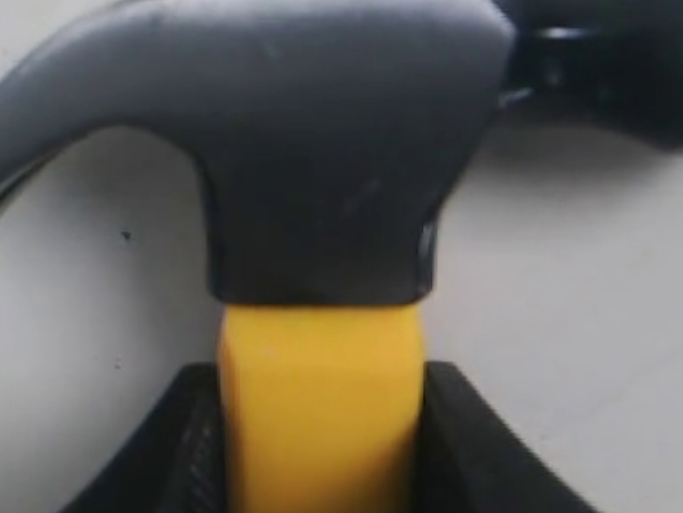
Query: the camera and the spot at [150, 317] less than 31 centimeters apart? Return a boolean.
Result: True
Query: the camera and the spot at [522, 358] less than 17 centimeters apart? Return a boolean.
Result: True
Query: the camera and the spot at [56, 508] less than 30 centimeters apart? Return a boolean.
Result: True
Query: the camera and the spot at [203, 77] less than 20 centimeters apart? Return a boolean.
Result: True
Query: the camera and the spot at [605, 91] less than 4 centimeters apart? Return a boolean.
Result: False
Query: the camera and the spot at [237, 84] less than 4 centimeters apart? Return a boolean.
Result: False
